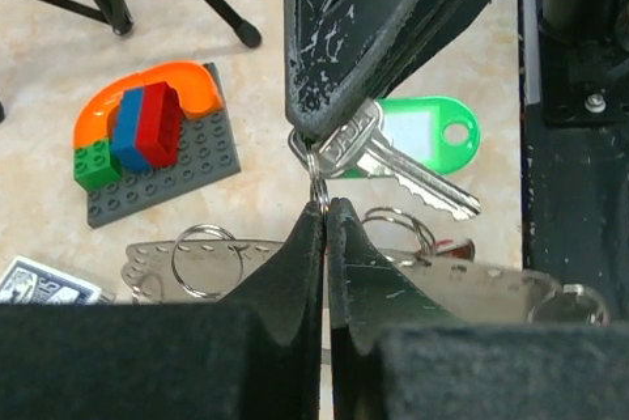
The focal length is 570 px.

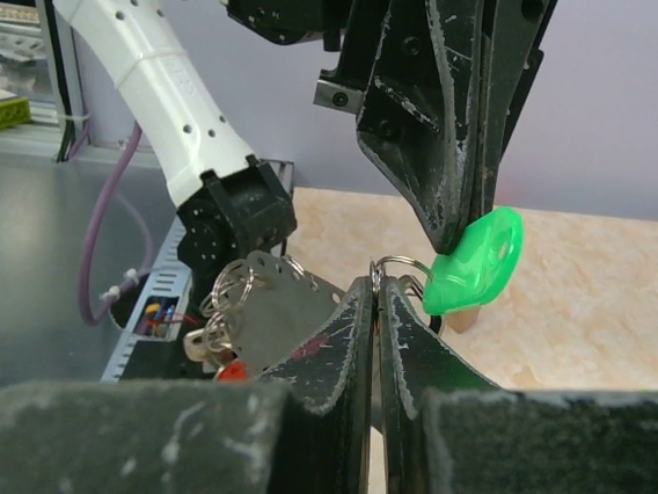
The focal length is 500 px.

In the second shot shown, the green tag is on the right.
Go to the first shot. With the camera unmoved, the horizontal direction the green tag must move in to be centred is left.
